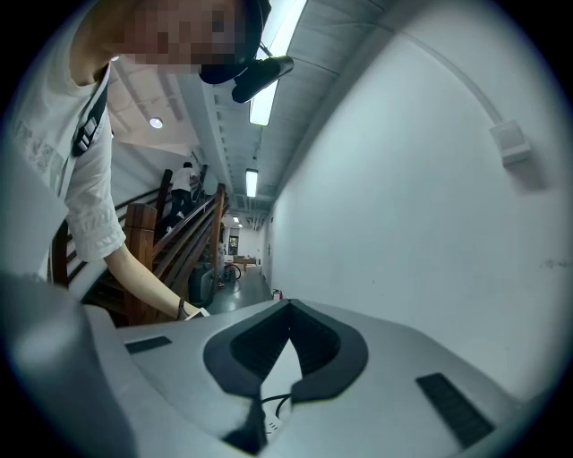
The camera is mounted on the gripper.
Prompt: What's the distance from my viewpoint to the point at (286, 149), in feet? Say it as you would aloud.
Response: Seven feet

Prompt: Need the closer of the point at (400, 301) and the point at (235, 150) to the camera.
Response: The point at (400, 301)

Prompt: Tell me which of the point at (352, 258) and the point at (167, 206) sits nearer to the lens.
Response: The point at (352, 258)

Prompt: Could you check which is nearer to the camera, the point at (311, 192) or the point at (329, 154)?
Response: The point at (329, 154)

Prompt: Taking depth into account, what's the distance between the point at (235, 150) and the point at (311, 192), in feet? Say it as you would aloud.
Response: Five feet

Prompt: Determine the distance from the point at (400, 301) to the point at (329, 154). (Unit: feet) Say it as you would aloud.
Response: Three feet

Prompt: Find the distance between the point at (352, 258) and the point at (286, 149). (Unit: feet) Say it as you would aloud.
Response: Seven feet

